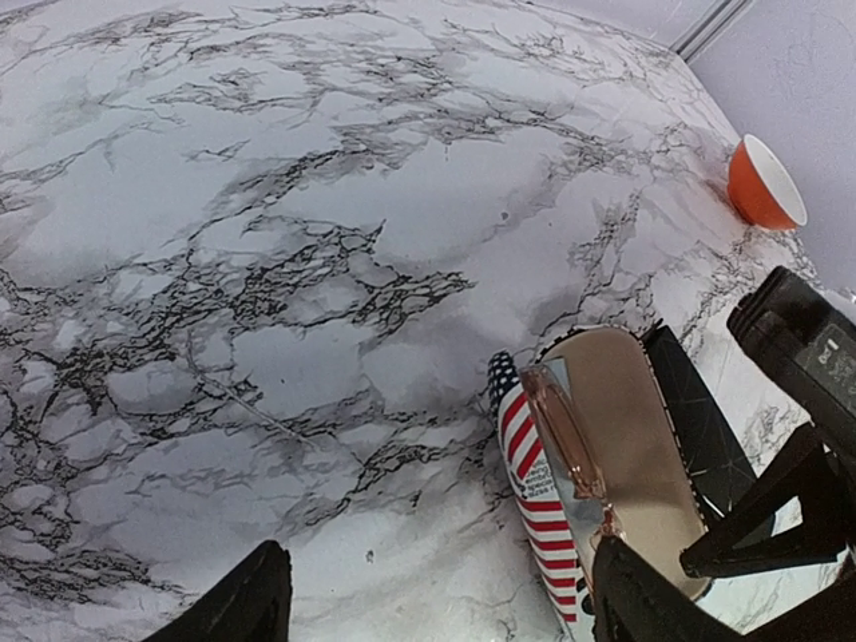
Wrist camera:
[INFO] fingertips to the sunglasses at [562, 428] along approach axis: 0.087 meters
[INFO] the sunglasses at [562, 428] horizontal offset from tool tip: 0.052 meters to the right
